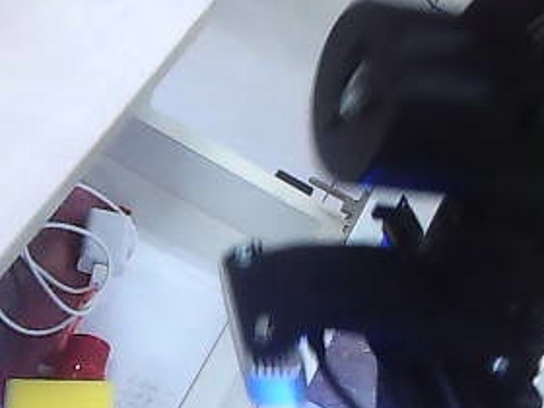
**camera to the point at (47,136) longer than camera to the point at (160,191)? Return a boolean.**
False

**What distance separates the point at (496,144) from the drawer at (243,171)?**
453 mm.

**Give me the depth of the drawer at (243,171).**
721 mm.

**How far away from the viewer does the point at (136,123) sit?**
727 mm.

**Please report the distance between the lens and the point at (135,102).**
597 mm.

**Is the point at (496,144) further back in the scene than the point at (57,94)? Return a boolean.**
False

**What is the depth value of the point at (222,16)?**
1754 mm.

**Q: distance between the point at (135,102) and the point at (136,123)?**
131 mm.

